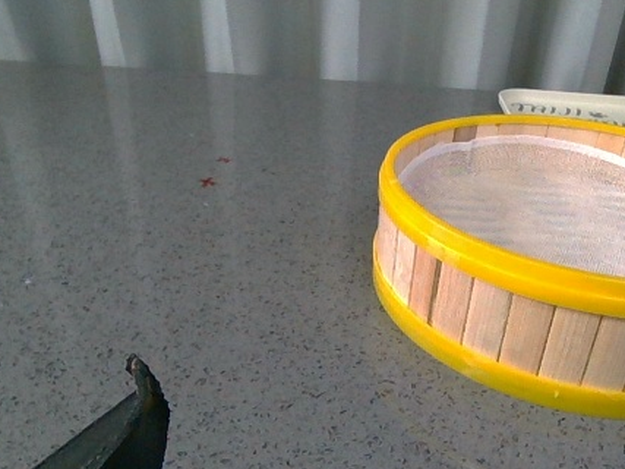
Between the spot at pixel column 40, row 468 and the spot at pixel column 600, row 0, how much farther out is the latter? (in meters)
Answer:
0.578
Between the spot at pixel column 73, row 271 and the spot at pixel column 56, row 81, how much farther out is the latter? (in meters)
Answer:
0.403
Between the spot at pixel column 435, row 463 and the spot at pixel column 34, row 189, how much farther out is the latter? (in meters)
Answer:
0.227
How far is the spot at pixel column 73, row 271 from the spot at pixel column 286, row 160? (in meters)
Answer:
0.217
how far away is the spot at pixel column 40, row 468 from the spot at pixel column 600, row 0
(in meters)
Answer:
0.741
